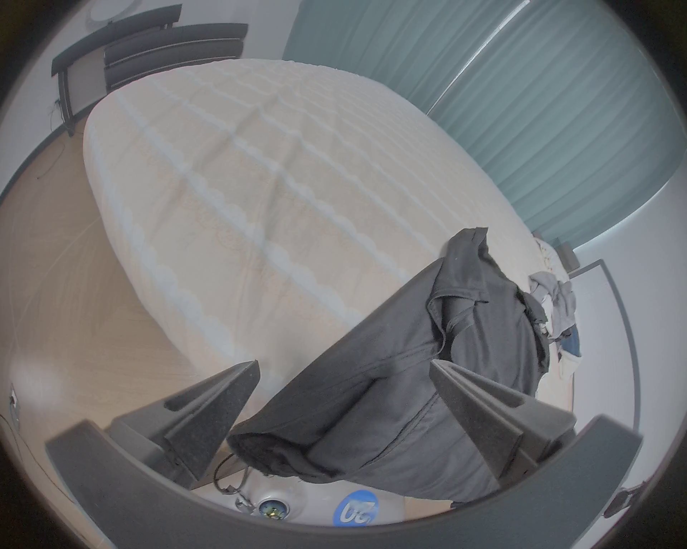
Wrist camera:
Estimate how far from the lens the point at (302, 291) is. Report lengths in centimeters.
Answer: 14.4 cm, roughly.
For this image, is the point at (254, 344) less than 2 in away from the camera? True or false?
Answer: false
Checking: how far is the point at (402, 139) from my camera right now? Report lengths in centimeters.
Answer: 38.5 cm or so.
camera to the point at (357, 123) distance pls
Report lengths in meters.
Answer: Roughly 0.319 m from the viewpoint.
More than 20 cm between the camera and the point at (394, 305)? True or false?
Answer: false
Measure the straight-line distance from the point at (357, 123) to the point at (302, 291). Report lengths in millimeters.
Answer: About 375 mm, straight-line.
